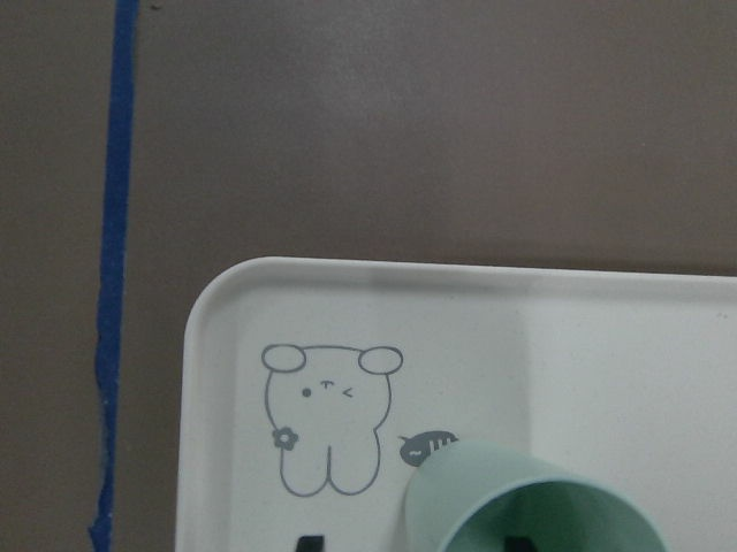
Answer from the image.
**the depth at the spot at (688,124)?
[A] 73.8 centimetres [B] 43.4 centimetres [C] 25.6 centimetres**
C

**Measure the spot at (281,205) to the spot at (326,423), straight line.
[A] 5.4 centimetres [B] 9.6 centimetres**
B

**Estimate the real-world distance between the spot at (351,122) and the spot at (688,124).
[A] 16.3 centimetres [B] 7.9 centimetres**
A

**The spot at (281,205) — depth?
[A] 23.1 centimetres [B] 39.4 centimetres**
A

